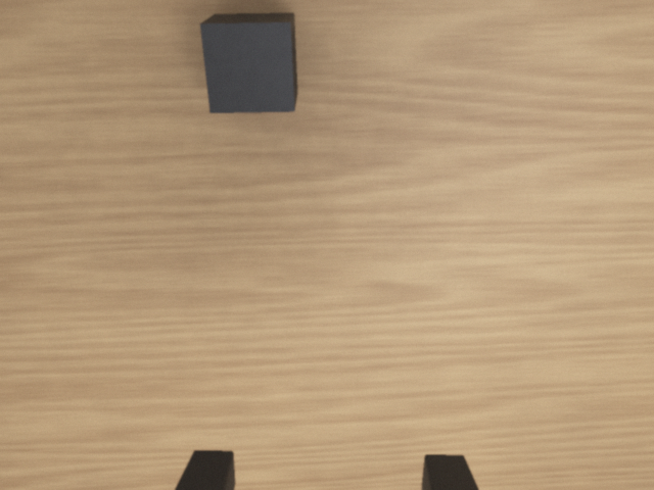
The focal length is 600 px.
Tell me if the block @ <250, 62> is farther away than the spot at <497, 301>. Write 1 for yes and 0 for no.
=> 0
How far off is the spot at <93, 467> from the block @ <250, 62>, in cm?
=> My estimate is 20.0 centimeters.
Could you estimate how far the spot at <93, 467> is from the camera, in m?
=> Approximately 0.271 meters.
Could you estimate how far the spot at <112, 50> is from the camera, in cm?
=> 18.9 centimeters.
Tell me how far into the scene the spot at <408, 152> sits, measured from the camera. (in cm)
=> Its depth is about 20.5 centimeters.
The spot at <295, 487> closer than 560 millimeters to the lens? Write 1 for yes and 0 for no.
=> 1
